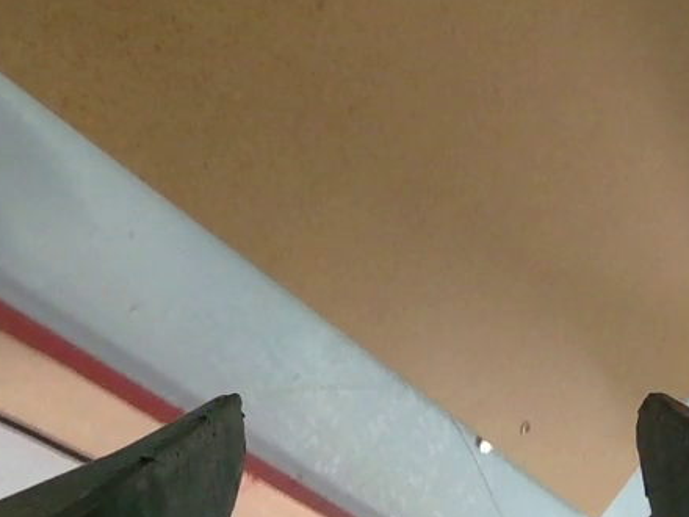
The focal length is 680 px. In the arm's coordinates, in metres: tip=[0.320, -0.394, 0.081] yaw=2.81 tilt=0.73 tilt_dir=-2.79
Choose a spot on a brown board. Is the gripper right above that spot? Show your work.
Brown board: pixel (520, 143)
Going straight down, the gripper lands at: (310, 309)
Error right in the picture ≈ 0.077 m
Error up in the picture ≈ 0.040 m
Picture right, in the arm's axes = (cos(yaw), sin(yaw)) = (cos(2.81), sin(2.81)) = (-0.946, 0.326)
Picture up, in the arm's axes = (-sin(yaw), cos(yaw)) = (-0.326, -0.946)
Move = error right × picture right + error up × picture up = 0.077 × (-0.946, 0.326) + 0.040 × (-0.326, -0.946) = (-0.086, -0.013) m
New position = tip + move = (0.320, -0.394) + (-0.086, -0.013) = (0.234, -0.407) m
Distance to move = √((-0.086)² + (-0.013)²) = 0.087 m
Lined up (within 0.02 m)? 0.087 ≥ 0.02, so no
